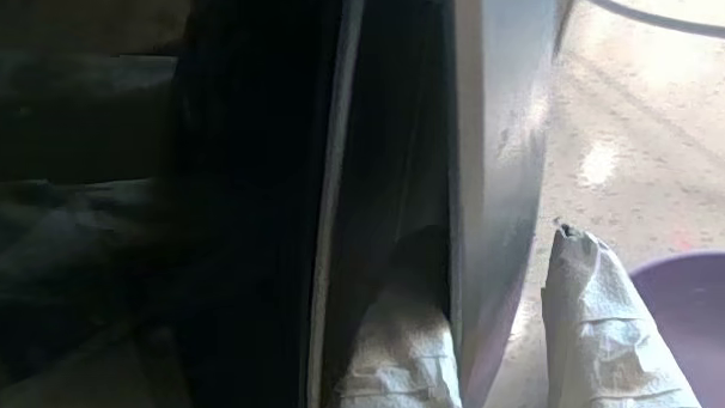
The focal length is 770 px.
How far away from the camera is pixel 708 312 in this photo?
0.34 m

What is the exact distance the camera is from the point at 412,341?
0.335 feet

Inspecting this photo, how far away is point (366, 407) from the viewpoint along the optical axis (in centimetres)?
9.1

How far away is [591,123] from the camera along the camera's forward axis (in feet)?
1.44

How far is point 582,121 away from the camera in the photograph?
43.8 centimetres

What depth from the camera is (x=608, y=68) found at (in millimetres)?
470

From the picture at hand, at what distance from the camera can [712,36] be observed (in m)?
0.50

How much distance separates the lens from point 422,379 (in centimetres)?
9.6

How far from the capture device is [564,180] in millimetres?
407
